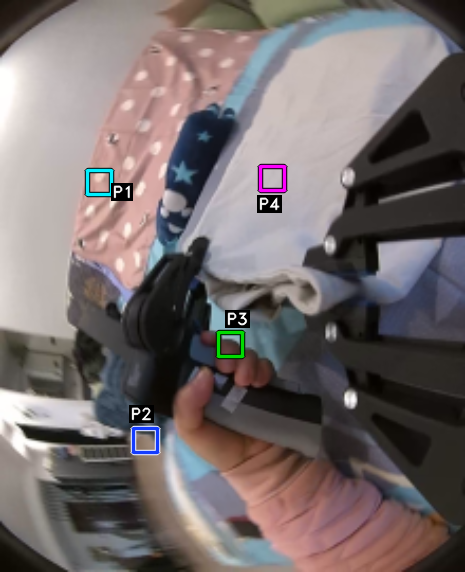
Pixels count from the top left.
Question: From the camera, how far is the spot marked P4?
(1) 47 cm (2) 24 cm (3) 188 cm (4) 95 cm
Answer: 2

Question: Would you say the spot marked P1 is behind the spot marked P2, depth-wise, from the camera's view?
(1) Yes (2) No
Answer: 2

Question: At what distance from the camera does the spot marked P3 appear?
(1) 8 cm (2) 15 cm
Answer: 2

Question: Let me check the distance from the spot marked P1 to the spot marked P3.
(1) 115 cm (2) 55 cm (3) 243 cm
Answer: 1

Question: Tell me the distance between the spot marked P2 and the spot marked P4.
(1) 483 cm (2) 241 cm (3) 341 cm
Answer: 3

